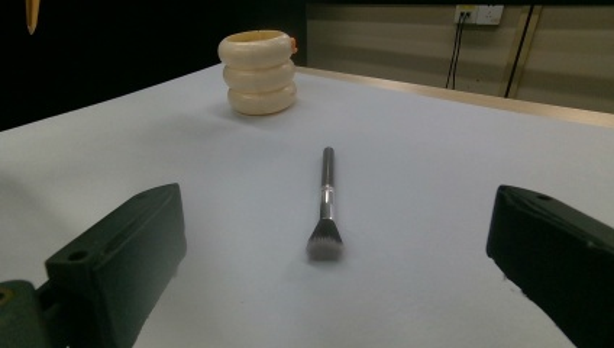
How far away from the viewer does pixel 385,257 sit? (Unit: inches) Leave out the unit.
8.7
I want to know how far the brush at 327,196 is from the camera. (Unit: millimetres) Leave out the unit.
267
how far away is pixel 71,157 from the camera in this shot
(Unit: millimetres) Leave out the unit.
383
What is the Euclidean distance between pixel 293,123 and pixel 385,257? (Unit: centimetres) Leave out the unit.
24.2
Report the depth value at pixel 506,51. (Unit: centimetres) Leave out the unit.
127.6
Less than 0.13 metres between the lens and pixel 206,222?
No
